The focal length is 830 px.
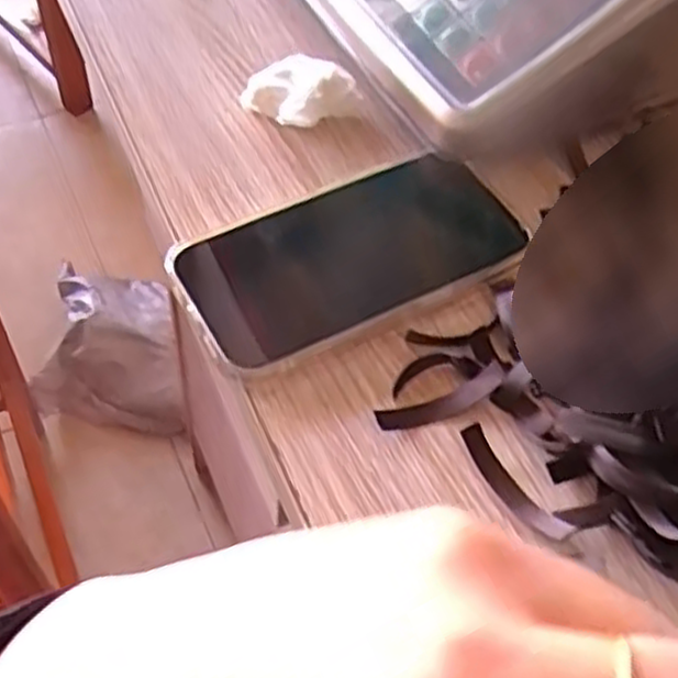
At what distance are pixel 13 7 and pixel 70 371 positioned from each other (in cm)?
117.0

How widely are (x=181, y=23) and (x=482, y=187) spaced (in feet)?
0.648

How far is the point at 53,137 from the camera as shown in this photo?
138.5 centimetres

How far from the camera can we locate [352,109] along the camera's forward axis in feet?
1.358

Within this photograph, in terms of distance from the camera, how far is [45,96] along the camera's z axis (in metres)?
1.482

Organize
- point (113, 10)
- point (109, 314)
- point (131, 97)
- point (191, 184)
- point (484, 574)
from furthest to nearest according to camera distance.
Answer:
1. point (109, 314)
2. point (113, 10)
3. point (131, 97)
4. point (191, 184)
5. point (484, 574)

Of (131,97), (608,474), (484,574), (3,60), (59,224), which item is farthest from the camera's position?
(3,60)

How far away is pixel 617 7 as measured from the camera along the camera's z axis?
36.2 centimetres

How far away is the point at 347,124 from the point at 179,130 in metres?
0.083

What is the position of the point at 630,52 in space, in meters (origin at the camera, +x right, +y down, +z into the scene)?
(0.129, -0.128, 0.376)

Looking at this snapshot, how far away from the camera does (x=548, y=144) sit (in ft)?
1.314

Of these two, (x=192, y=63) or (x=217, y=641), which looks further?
(x=192, y=63)

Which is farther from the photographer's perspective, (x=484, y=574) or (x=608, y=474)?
(x=608, y=474)

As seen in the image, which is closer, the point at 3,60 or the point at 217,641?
the point at 217,641

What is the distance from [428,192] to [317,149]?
0.058m

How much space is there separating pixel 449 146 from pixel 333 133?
0.061m

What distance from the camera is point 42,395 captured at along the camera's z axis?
1119mm

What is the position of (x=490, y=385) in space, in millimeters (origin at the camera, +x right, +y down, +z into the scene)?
(58, 18, 324)

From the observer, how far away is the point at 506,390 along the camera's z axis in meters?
0.332

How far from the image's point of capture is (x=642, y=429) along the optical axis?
297 millimetres

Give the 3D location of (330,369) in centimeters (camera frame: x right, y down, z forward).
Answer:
(-0.4, 1.3, 33.9)

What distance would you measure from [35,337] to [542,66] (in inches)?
41.46

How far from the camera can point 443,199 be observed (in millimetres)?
418
